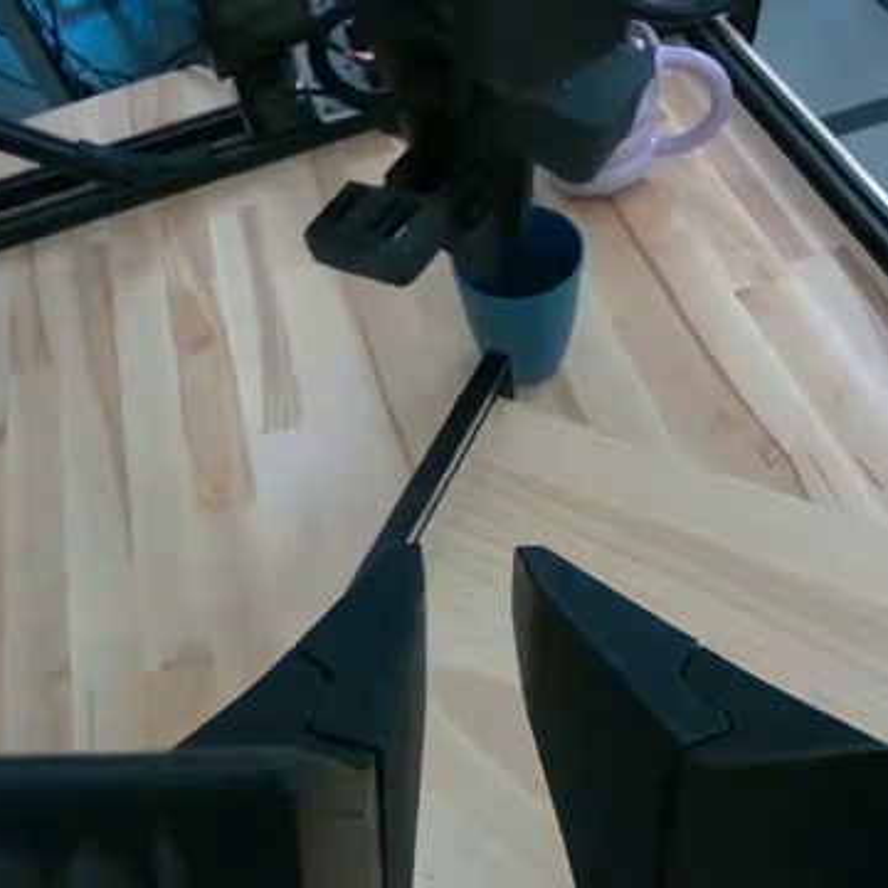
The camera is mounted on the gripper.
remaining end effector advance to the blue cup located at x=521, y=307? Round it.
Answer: 14 inches
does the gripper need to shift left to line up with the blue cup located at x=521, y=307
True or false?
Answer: false
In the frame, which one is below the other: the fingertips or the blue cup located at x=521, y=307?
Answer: the fingertips
